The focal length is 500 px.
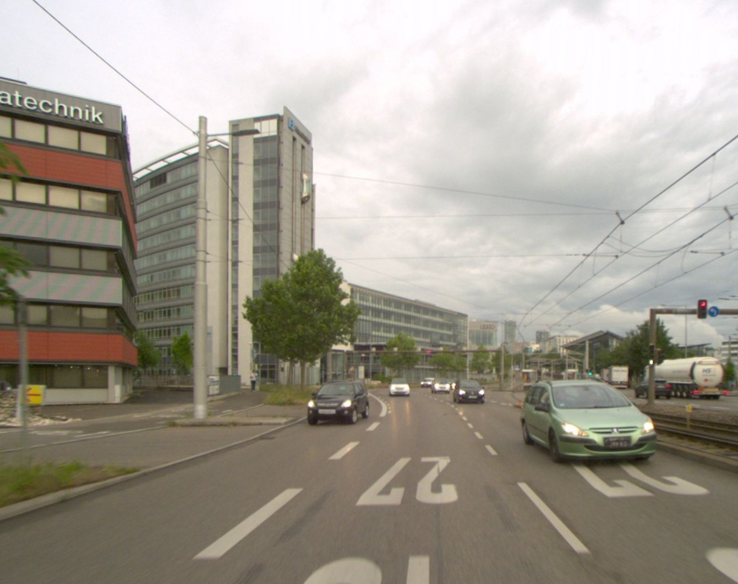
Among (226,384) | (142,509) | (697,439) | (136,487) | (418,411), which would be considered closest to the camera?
(142,509)

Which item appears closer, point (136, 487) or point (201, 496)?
point (201, 496)

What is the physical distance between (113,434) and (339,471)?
29.1ft

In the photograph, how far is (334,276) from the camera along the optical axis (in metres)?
37.9

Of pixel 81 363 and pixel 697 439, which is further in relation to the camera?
pixel 81 363

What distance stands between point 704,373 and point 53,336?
4645cm

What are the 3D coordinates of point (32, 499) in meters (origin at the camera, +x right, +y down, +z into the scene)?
(-4.64, 2.91, 6.98)

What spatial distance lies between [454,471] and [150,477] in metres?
5.66

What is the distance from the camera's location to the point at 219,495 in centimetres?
767

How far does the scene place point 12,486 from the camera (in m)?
7.06

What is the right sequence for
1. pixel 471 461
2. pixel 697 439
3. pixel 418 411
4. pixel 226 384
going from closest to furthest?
pixel 471 461 → pixel 697 439 → pixel 418 411 → pixel 226 384

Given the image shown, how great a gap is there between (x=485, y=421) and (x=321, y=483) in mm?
11857

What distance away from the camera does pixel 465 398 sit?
3113 cm

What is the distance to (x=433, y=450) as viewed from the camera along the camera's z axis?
11644 millimetres

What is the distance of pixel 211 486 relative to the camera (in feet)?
27.5

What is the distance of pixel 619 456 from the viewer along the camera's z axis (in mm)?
8576

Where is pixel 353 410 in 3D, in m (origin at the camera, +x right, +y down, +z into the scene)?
(-0.52, 4.41, 18.25)

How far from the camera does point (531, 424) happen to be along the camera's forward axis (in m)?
10.4

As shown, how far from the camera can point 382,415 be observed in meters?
22.8

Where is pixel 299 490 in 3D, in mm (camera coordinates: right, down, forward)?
(-1109, 3195, 7803)

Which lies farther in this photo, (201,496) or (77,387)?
(77,387)

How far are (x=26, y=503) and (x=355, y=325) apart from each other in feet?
99.5

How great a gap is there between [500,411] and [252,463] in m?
15.7
